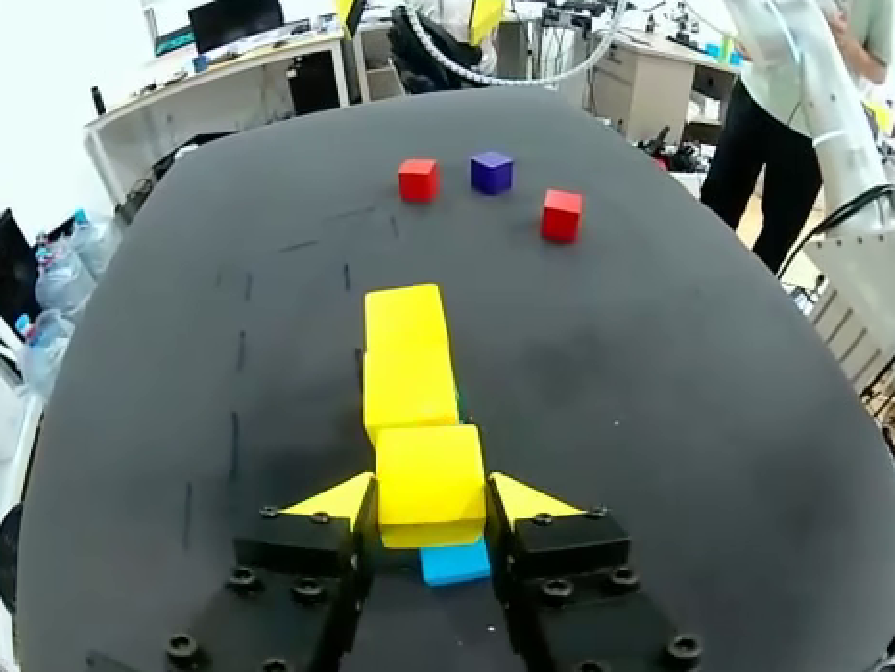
(1) If the red cube @ (563, 206) and the blue cube @ (444, 565) swapped places, would the red cube @ (563, 206) end up farther from the camera than it is now?
Solution: no
(2) Does the red cube @ (563, 206) fail to be farther from the lens than the yellow cube @ (406, 383)?
Solution: no
(3) If the red cube @ (563, 206) tows the yellow cube @ (406, 383) behind it, which way is the pair heading in the image, left or right?
Solution: right
(4) In a depth image where larger numbers mean farther from the camera, which would have the larger value, the purple cube @ (492, 168) or the yellow cube @ (406, 383)?
Solution: the purple cube
